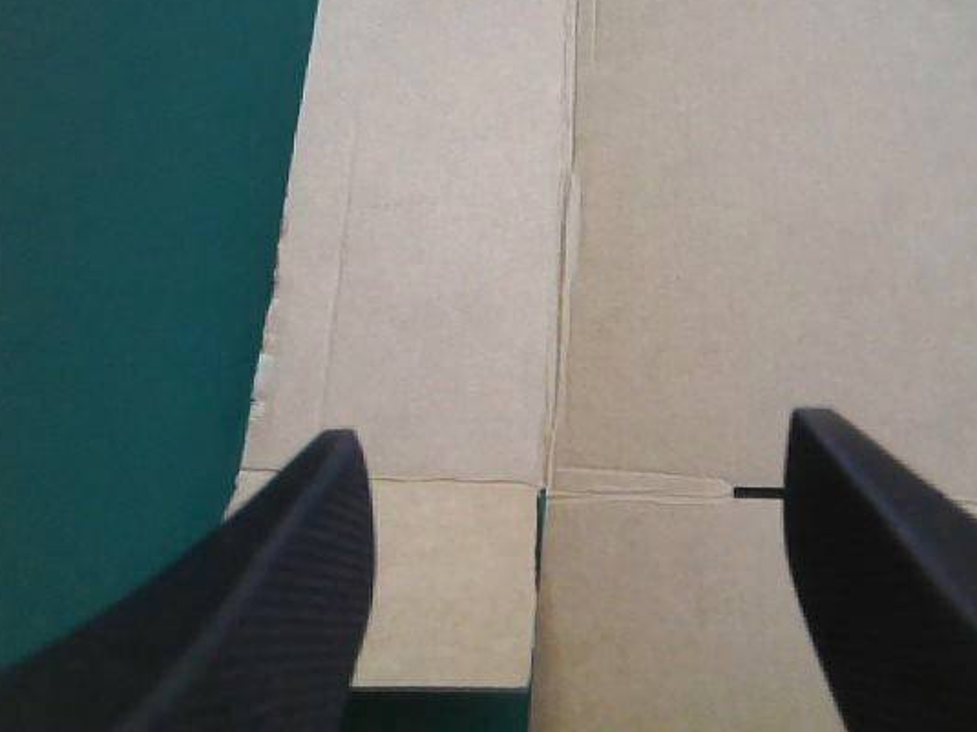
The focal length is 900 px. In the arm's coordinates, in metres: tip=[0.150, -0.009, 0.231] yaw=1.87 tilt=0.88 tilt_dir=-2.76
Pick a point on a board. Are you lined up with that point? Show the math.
Board: at (809, 185)
Going straight down, the gripper lands at: (631, 635)
Offset right in the image: about 0.074 m
Offset up in the image: about 0.147 m
Image right, in the arm's axes = (cos(yaw), sin(yaw)) = (cos(1.87), sin(1.87)) = (-0.295, 0.956)
Image up, in the arm's axes = (-sin(yaw), cos(yaw)) = (-0.956, -0.295)
Move = offset right * image right + offset up * image up = 0.074 * (-0.295, 0.956) + 0.147 * (-0.956, -0.295) = (-0.162, 0.027) m
Goal = tip + move = (0.150, -0.009) + (-0.162, 0.027) = (-0.012, 0.018) m
Length of the move = sqrt((-0.162)^2 + 0.027^2) = 0.164 m
Lined up (within 0.02 m)? 0.164 >= 0.02, so no
